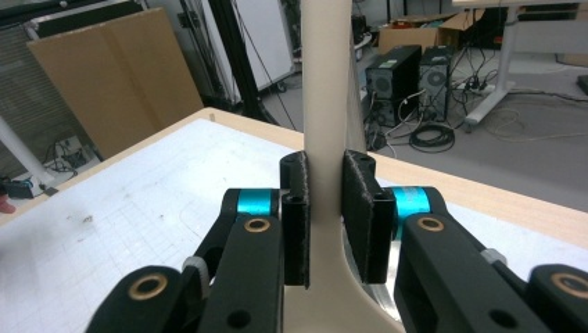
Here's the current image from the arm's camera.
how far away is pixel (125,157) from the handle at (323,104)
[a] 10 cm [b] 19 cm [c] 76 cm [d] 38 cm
[c] 76 cm

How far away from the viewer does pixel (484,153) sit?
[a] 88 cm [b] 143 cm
[b] 143 cm

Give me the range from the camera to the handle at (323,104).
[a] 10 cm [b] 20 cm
[a] 10 cm

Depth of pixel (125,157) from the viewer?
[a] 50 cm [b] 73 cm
[b] 73 cm

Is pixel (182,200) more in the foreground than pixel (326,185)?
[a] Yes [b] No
[b] No

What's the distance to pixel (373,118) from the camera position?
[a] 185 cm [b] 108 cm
[a] 185 cm

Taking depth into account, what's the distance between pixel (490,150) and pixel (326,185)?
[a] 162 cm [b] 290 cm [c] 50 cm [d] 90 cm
[a] 162 cm

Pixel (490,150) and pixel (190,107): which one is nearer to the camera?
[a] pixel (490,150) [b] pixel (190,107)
[a] pixel (490,150)

